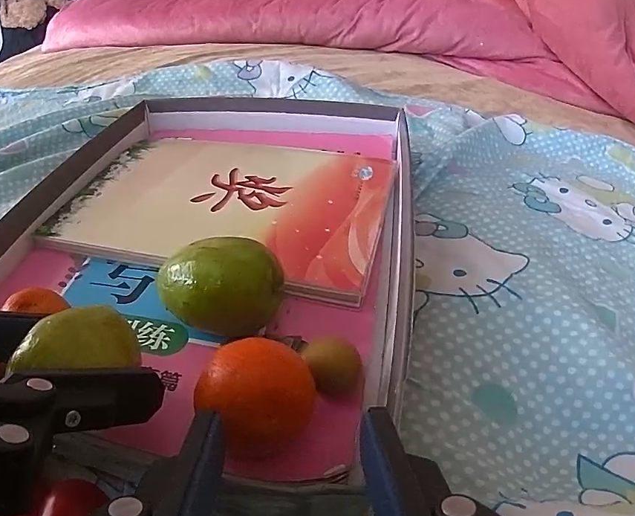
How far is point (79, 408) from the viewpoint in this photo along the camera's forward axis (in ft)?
0.351

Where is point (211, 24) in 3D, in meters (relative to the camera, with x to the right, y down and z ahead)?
(-0.173, -0.400, 0.688)

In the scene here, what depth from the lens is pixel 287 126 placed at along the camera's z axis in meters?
0.363

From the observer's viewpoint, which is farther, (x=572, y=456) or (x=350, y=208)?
(x=350, y=208)

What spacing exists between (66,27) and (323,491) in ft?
3.290

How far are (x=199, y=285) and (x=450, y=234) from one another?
0.496 feet

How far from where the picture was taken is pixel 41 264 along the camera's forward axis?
0.773 feet

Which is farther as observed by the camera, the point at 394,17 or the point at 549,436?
the point at 394,17

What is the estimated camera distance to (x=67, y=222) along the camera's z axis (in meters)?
0.253

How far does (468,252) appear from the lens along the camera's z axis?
0.245 meters

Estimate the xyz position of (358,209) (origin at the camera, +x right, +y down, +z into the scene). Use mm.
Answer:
(23, -28, 261)

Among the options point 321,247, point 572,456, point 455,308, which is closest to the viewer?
point 572,456

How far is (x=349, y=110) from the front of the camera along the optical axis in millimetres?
352

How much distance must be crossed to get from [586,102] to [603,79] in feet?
0.161

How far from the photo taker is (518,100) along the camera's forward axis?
1.688 feet

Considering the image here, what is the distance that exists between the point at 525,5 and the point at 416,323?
83.7 centimetres

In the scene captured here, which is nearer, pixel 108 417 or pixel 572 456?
pixel 108 417

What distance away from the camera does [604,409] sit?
0.163 metres

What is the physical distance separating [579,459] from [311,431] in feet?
0.382

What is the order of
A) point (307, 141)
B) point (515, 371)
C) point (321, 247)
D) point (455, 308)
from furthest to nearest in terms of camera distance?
1. point (307, 141)
2. point (321, 247)
3. point (455, 308)
4. point (515, 371)

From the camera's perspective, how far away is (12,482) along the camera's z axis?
6.6 centimetres

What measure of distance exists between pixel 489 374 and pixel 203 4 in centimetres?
76.8

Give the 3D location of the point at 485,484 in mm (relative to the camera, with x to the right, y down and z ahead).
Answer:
(63, 82, 145)
